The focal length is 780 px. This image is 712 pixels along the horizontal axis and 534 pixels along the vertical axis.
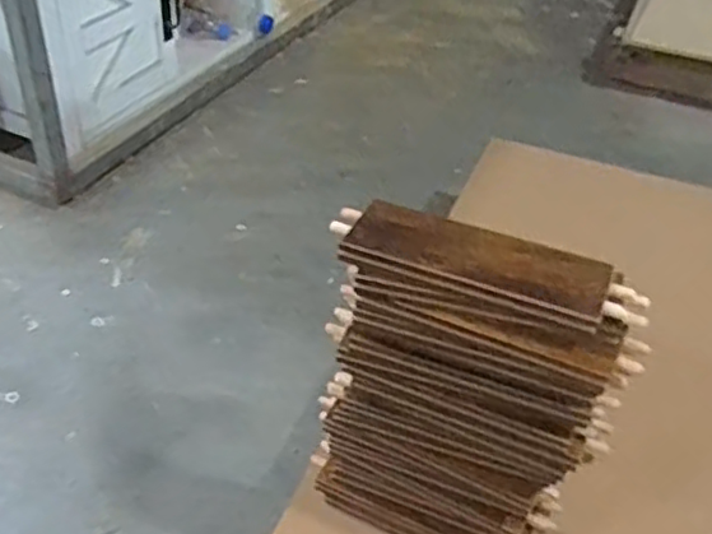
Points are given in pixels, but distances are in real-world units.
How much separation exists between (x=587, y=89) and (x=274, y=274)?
880mm

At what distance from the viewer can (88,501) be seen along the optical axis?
33.45 inches

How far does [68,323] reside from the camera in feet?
3.530

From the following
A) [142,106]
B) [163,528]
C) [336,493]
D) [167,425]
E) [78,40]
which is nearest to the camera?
[336,493]

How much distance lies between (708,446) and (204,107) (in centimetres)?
108.6

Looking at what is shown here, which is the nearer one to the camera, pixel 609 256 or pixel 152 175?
pixel 609 256

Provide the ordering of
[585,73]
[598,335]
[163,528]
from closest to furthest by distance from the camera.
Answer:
1. [598,335]
2. [163,528]
3. [585,73]

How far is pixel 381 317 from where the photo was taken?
558mm

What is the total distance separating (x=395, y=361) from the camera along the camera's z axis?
580mm

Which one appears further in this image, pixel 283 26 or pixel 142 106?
pixel 283 26

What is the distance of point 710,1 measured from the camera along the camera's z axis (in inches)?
83.50

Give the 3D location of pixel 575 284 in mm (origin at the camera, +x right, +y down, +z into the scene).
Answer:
(141, 13, 522)

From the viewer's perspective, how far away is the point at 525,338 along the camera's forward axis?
52.3 cm

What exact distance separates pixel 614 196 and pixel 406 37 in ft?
2.977

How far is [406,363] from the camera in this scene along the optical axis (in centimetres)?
57.8

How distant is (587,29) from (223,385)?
138.2 centimetres

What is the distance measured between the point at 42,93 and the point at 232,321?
0.456m

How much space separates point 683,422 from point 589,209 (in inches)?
12.23

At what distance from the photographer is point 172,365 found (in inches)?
39.90

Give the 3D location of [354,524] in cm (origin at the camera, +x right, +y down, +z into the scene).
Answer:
(-0.1, 23.5, 69.6)

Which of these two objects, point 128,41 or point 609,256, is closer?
point 609,256

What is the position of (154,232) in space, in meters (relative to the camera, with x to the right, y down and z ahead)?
(-0.329, -0.056, 1.251)

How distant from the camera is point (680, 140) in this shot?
1.606 metres
